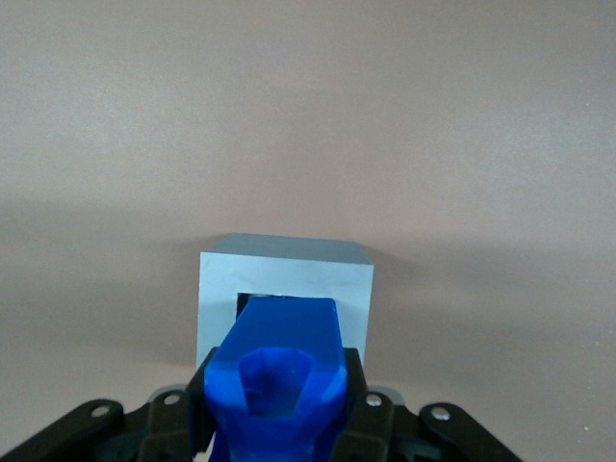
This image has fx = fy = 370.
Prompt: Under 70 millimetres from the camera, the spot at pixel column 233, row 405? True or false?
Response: false

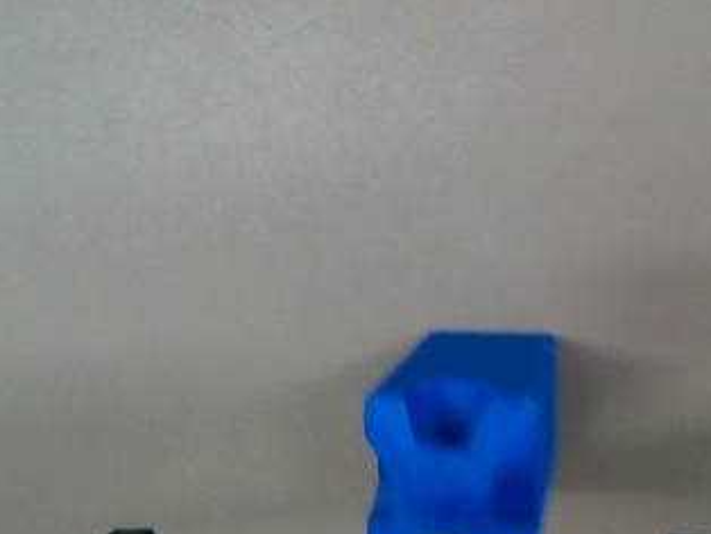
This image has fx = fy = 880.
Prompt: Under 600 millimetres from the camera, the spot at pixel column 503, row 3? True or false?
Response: true

